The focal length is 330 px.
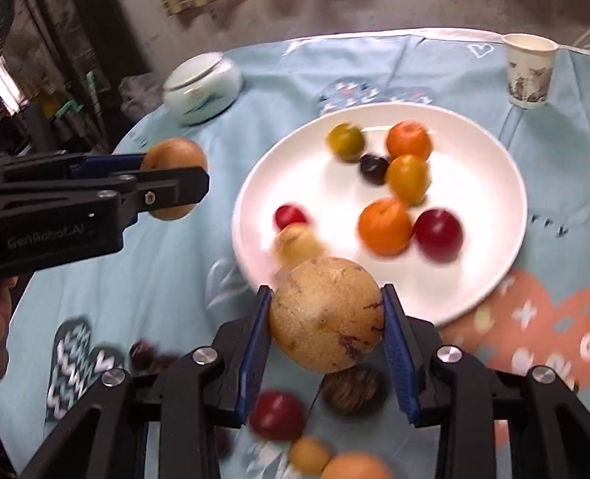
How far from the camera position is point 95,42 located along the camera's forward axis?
1122mm

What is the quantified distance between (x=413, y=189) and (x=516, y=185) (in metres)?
0.09

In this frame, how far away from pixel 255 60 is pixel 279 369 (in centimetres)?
58.5

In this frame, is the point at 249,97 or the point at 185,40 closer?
the point at 249,97

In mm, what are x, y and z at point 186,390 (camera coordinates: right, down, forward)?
(-27, 36, 69)

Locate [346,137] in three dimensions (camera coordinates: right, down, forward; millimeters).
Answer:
(49, -100, 303)

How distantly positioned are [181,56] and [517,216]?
1.54 meters

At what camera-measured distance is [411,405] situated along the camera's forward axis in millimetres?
67

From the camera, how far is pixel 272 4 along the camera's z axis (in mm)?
940

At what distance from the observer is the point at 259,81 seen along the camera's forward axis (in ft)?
1.66

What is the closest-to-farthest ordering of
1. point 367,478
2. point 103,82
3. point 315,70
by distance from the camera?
point 367,478, point 315,70, point 103,82

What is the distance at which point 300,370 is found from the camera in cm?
22.5

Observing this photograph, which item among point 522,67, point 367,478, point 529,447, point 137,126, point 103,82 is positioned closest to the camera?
point 529,447

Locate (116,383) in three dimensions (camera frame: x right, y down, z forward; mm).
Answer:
(-47, 38, 69)

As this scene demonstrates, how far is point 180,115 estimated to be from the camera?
483 mm

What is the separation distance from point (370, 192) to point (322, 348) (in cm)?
22.0

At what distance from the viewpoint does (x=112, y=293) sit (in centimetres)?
33.3

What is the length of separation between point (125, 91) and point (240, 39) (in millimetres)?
502

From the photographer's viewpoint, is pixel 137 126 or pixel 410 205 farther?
pixel 137 126

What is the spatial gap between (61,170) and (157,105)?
108.9 cm

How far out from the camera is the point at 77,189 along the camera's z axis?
92mm

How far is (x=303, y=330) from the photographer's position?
0.325 ft

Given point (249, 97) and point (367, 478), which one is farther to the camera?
point (249, 97)
